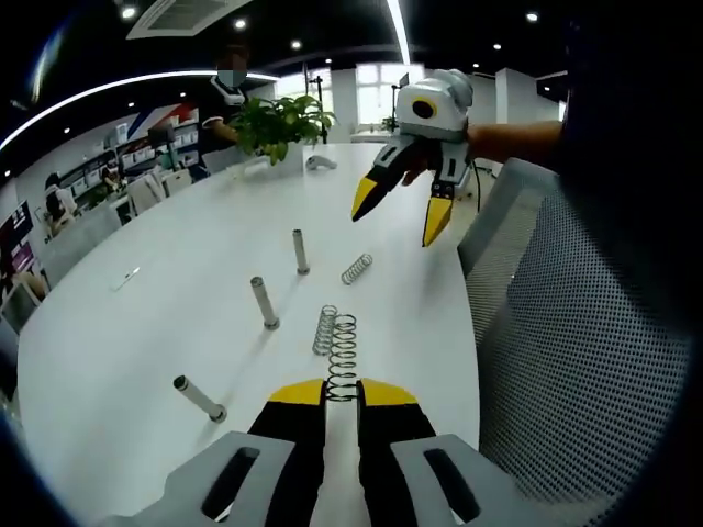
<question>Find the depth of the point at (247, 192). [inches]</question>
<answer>Somewhere near 25.4 inches.</answer>
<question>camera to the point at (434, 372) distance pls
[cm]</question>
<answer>17.3 centimeters from the camera.</answer>
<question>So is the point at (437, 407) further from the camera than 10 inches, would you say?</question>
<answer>No</answer>
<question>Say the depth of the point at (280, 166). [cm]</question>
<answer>That's 73.1 centimeters.</answer>
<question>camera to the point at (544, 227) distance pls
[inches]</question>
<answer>Around 7.0 inches.</answer>
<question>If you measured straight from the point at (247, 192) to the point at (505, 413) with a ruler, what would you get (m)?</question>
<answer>0.769 meters</answer>
